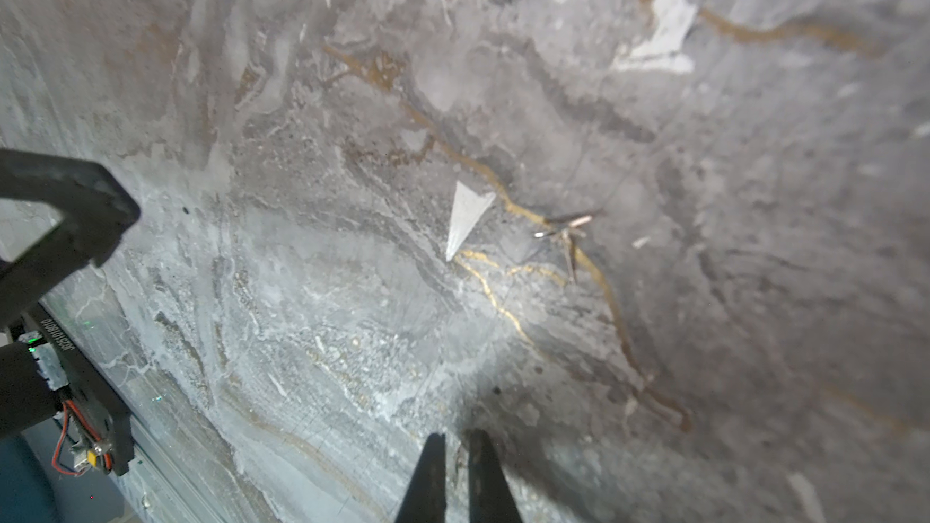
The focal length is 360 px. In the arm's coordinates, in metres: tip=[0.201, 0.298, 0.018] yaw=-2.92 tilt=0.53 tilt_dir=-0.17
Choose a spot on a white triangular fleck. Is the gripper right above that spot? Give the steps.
White triangular fleck: pixel (467, 215)
Where the gripper would land: (474, 436)
Error right in the image ≈ -0.003 m
Error up in the image ≈ 0.059 m
Image right, in the arm's axes = (cos(yaw), sin(yaw)) = (cos(-2.92), sin(-2.92)) = (-0.976, -0.220)
Image up, in the arm's axes = (-sin(yaw), cos(yaw)) = (0.220, -0.976)
Move = error right × image right + error up × image up = -0.003 × (-0.976, -0.220) + 0.059 × (0.220, -0.976) = (0.016, -0.057) m
Target = tip + move = (0.201, 0.298) + (0.016, -0.057) = (0.217, 0.241) m
Distance to move = √(0.016² + (-0.057)²) = 0.059 m
Lined up (within 0.02 m)? 0.059 ≥ 0.02, so no
